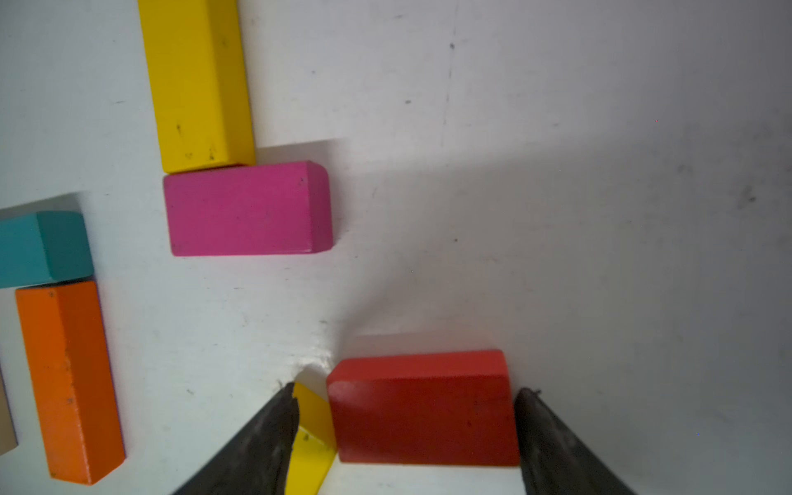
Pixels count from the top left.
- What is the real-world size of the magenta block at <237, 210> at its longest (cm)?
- Approximately 6.1cm
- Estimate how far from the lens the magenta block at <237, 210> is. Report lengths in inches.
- Approximately 3.8in
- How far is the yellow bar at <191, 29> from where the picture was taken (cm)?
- Approximately 9.3cm
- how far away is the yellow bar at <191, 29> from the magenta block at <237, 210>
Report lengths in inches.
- Approximately 2.3in
